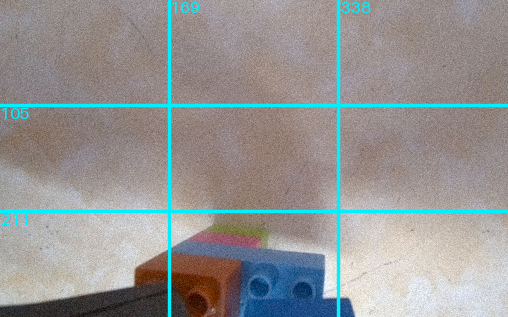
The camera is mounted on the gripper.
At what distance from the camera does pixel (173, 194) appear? 192 mm.
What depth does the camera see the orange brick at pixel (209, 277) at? 107 mm.
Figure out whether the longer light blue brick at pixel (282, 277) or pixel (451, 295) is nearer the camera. The longer light blue brick at pixel (282, 277).
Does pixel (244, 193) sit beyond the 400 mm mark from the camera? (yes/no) No.
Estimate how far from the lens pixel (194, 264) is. 119 mm.
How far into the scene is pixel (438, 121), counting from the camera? 165 mm.
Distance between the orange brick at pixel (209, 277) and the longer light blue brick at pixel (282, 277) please 28 mm.
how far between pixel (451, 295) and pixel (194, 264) 138 mm.
